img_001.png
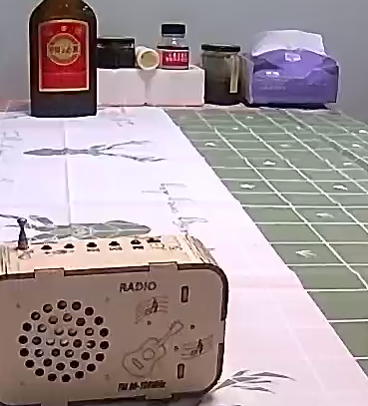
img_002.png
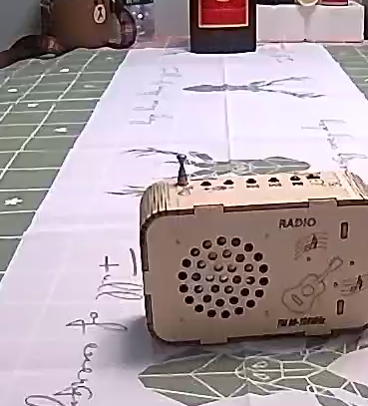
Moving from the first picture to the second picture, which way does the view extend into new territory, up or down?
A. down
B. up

A. down

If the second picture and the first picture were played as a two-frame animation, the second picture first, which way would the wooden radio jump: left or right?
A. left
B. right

A. left

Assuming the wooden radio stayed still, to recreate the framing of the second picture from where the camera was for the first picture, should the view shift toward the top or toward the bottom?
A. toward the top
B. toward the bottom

B. toward the bottom

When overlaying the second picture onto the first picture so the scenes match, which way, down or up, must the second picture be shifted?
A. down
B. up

A. down

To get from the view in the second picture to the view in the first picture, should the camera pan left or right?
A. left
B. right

B. right

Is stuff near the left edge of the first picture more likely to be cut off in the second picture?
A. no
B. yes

A. no

